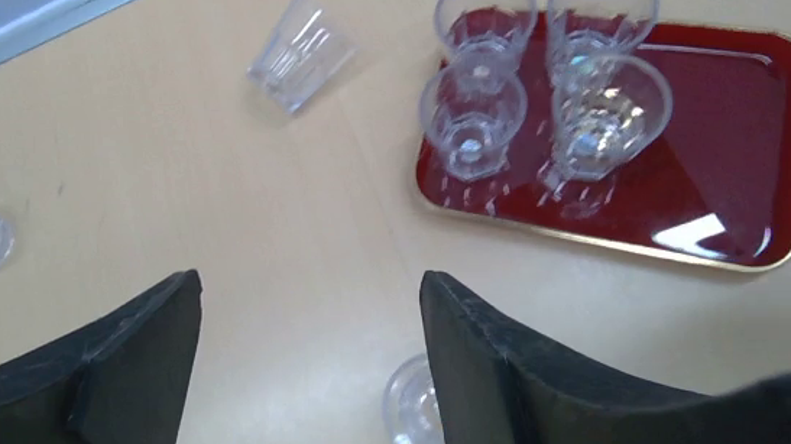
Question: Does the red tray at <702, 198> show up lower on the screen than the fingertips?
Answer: No.

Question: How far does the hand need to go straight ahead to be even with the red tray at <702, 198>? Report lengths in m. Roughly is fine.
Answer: 0.16m from the fingertips.

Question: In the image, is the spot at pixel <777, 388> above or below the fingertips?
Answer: In the image, the spot at pixel <777, 388> is below the fingertips.

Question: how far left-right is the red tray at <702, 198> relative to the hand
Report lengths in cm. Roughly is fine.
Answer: 25cm to the right, approximately.

